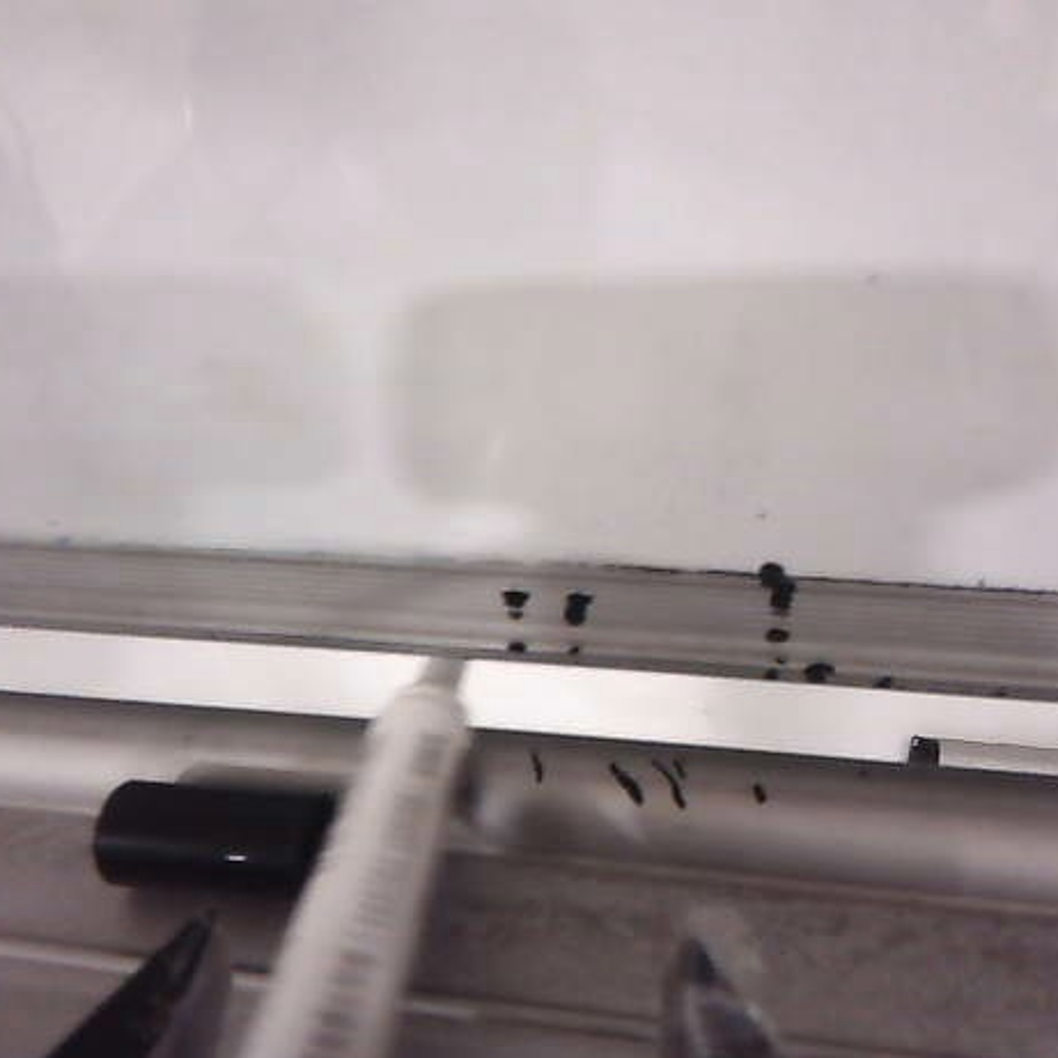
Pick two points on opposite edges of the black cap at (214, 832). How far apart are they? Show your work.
Physical span ≈ 1.5 cm
Edge pixels: (210, 888), (218, 780)
Apparent span = √((218 - 210)² + (888 - 780)²) = 108 px
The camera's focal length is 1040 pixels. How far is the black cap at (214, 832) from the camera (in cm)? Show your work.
Distance from the camera = focal length · physical span / apparent span = 1040 · 1.5 / 108 = 14.4 cm
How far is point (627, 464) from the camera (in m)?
0.137
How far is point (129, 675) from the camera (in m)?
0.172
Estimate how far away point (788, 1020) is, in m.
0.132
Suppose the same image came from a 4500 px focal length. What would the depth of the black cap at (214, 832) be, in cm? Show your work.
Distance from the camera = focal length · physical span / apparent span = 4500 · 1.5 / 108 = 62.5 cm
